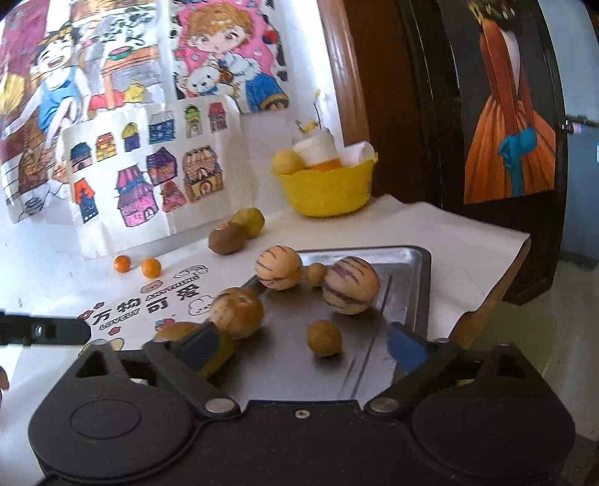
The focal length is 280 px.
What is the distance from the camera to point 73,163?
35.0 centimetres

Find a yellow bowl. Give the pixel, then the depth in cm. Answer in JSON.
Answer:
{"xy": [328, 189], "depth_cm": 47.0}

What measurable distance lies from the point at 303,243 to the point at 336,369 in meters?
0.263

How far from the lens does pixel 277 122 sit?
569mm

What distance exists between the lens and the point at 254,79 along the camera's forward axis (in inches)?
20.01

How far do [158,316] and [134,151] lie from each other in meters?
0.316

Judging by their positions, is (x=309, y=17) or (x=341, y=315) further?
(x=309, y=17)

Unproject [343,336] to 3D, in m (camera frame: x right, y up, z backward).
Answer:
(0.034, -0.066, -0.226)

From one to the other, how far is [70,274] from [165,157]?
297 mm

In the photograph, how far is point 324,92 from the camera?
570 millimetres

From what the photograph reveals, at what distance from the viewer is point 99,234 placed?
0.417 meters

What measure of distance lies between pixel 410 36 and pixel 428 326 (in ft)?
2.368

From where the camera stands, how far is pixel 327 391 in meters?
0.176

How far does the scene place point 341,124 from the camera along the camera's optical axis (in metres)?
0.581

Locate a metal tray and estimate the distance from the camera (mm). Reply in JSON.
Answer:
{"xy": [408, 285], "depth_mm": 265}

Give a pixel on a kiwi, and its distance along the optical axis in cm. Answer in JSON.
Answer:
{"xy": [228, 237], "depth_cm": 43.1}

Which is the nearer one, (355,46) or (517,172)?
(355,46)

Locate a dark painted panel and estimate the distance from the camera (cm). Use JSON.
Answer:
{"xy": [508, 113], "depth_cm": 63.4}

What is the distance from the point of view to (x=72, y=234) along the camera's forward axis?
0.392 metres

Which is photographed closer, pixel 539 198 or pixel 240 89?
pixel 240 89

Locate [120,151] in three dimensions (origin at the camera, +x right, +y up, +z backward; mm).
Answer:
(-329, 193, -401)
